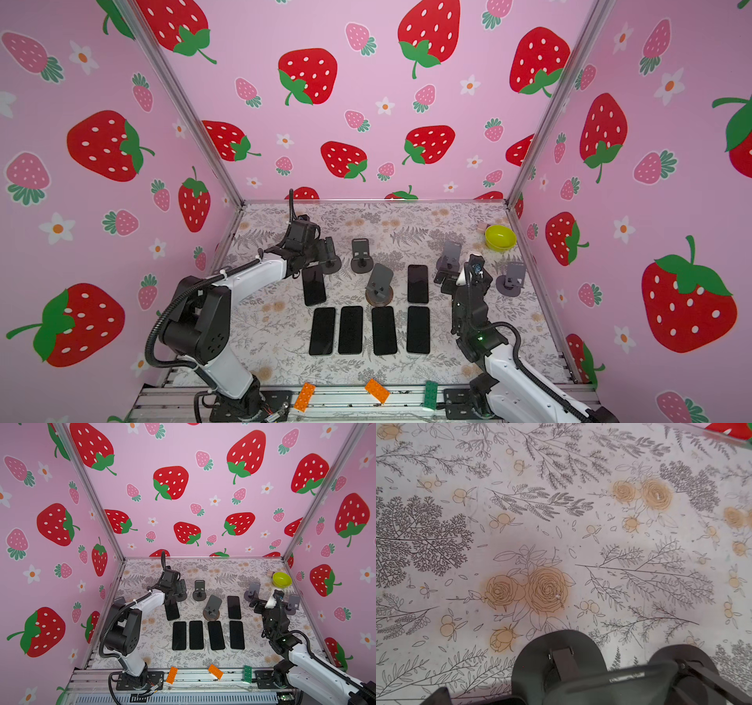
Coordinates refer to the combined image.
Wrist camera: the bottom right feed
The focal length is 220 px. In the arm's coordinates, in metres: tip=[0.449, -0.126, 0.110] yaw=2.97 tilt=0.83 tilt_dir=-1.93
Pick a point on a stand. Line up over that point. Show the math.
Stand: at (529, 674)
Going straight down, the gripper lands at: (535, 680)
Error right in the picture ≈ -0.005 m
Error up in the picture ≈ 0.004 m
Picture right, in the arm's axes = (cos(yaw), sin(yaw)) = (cos(2.97), sin(2.97)) = (-0.985, 0.171)
Picture up, in the arm's axes = (-sin(yaw), cos(yaw)) = (-0.171, -0.985)
Move = error right × picture right + error up × picture up = -0.005 × (-0.985, 0.171) + 0.004 × (-0.171, -0.985) = (0.004, -0.005) m
Target = tip + move = (0.449, -0.126) + (0.004, -0.005) = (0.453, -0.131) m
Distance to move = √(0.004² + (-0.005)²) = 0.006 m
Lined up to begin with (within 0.02 m)? 0.006 < 0.02, so yes
